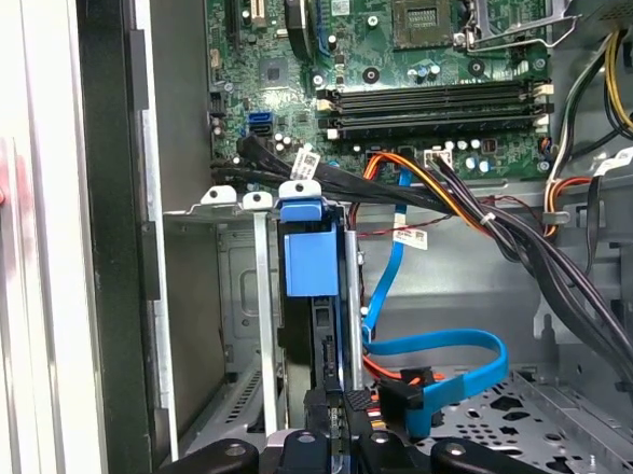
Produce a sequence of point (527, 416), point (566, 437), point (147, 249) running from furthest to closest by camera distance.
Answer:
point (527, 416), point (566, 437), point (147, 249)

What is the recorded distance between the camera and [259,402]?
25.5 cm

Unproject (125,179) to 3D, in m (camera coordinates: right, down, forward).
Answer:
(-0.074, -0.022, 0.165)

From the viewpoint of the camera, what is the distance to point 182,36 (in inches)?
10.27

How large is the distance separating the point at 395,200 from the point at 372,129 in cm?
6.0

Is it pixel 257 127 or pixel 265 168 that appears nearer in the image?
pixel 265 168

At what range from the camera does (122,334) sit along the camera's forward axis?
166 millimetres

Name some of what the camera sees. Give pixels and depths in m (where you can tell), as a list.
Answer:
- drive cage (262,306): 0.182 m
- blue data cable (455,390)
- motherboard (397,46): 0.312 m
- disk (311,260): 0.177 m

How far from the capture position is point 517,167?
310 mm

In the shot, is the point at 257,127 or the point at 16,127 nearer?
the point at 257,127

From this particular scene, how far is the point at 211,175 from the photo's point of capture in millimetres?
307

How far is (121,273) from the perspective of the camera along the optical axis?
0.542 feet

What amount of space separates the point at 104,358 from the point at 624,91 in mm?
375

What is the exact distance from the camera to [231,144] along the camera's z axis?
0.320 m

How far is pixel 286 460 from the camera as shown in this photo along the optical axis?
97 millimetres

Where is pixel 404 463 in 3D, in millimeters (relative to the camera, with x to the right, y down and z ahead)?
(21, 55, 102)

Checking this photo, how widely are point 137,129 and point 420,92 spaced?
0.209 m

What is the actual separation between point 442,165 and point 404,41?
0.342 feet
